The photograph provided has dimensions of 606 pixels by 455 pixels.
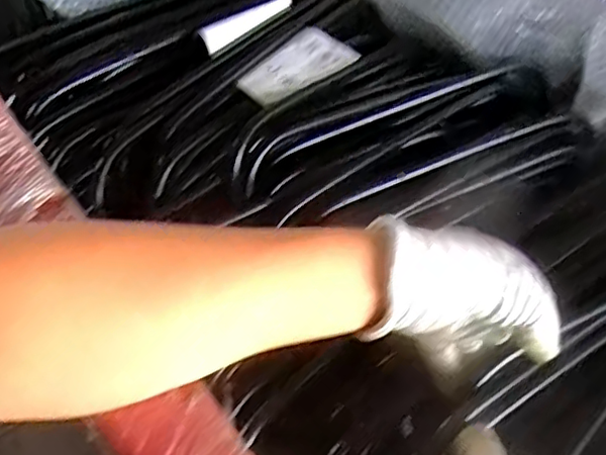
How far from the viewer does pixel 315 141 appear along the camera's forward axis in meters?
0.54

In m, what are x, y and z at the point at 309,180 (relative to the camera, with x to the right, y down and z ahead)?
(0.006, -0.041, 0.538)

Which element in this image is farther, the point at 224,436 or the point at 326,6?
the point at 326,6

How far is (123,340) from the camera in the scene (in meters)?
0.24

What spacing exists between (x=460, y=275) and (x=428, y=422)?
0.12 meters

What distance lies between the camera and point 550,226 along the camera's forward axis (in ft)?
1.67

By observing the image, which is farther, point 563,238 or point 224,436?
point 563,238

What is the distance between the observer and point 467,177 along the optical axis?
0.52m

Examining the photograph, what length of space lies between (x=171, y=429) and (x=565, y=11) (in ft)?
1.68

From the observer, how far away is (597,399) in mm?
561

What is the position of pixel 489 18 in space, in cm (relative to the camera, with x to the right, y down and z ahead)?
(17.1, -19.2, 56.8)

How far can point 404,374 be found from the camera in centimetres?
36.9

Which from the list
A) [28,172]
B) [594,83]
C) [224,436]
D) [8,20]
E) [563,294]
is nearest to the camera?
[224,436]

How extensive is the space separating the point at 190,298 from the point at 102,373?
44 millimetres

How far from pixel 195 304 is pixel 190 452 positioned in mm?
57

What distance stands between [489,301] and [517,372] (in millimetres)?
89

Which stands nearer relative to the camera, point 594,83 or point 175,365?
point 175,365

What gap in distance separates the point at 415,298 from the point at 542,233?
0.26 meters

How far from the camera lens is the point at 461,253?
0.937 ft

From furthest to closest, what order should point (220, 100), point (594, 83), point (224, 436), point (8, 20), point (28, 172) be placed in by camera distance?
point (8, 20) → point (594, 83) → point (220, 100) → point (28, 172) → point (224, 436)

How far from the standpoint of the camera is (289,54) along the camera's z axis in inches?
21.65

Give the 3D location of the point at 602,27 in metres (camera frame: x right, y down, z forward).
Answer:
(0.265, -0.177, 0.546)

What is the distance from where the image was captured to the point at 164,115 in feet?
1.63
